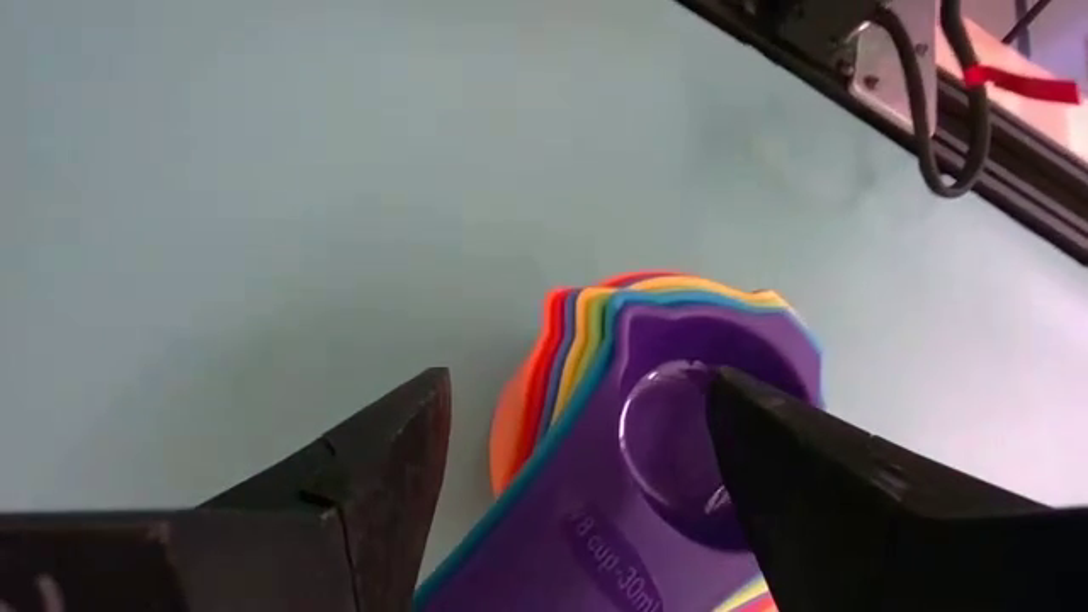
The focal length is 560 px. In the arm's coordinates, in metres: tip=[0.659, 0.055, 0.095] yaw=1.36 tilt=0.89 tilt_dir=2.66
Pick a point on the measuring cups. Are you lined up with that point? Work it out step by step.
Measuring cups: pixel (655, 424)
Spot straight below the gripper: (593, 399)
Error right in the image ≈ 0.016 m
Error up in the image ≈ -0.002 m
Image right, in the arm's axes = (cos(yaw), sin(yaw)) = (cos(1.36), sin(1.36)) = (0.209, 0.978)
Image up, in the arm's axes = (-sin(yaw), cos(yaw)) = (-0.978, 0.209)
Move = error right × image right + error up × image up = 0.016 × (0.209, 0.978) + (-0.002) × (-0.978, 0.209) = (0.005, 0.015) m
New position = tip + move = (0.659, 0.055) + (0.005, 0.015) = (0.664, 0.070) m
Distance to move = √(0.005² + 0.015²) = 0.016 m
Lined up (within 0.02 m)? 0.016 < 0.02, so yes
